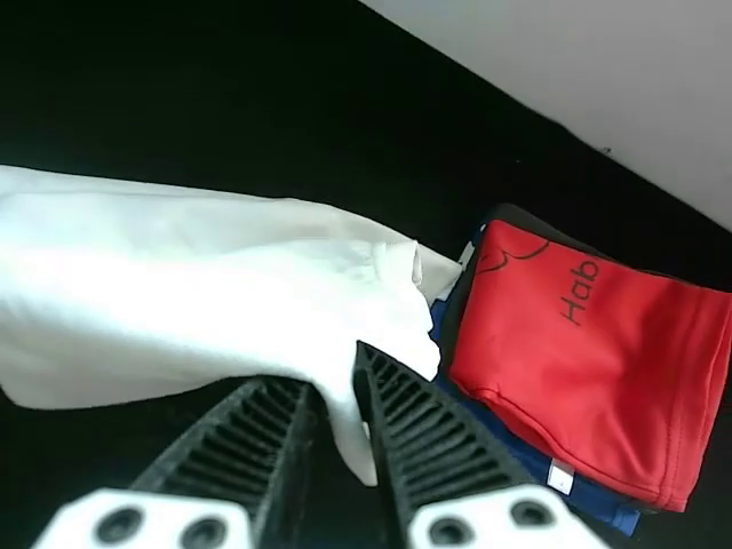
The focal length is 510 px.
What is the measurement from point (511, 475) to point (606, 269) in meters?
0.291

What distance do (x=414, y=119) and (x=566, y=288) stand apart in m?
0.176

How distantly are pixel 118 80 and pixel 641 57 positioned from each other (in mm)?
365

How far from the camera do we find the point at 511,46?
40.5 cm

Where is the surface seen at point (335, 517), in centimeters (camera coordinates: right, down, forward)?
(-2.7, 15.1, 32.2)

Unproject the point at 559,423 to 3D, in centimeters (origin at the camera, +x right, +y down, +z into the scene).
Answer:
(9.9, 8.1, 28.3)

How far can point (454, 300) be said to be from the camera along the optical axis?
1.108 feet

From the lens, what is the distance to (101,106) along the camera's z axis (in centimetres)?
34.2

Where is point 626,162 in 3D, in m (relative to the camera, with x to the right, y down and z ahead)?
(0.219, -0.099, 0.458)

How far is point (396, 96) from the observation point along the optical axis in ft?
1.330

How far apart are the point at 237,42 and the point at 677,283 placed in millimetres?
348

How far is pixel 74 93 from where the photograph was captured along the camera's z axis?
1.112 ft

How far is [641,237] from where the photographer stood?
0.439m

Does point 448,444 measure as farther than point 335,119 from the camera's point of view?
No

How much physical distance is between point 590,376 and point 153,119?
0.325 meters

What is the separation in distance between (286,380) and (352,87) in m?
0.325

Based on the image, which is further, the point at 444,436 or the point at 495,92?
the point at 495,92

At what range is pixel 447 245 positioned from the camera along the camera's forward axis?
38.7 cm

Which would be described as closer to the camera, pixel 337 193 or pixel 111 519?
pixel 111 519

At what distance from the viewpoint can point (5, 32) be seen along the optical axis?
1.099 ft

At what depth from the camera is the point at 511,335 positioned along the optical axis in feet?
0.934

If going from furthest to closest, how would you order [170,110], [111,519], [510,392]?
[170,110] → [510,392] → [111,519]

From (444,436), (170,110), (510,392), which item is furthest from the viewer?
(170,110)
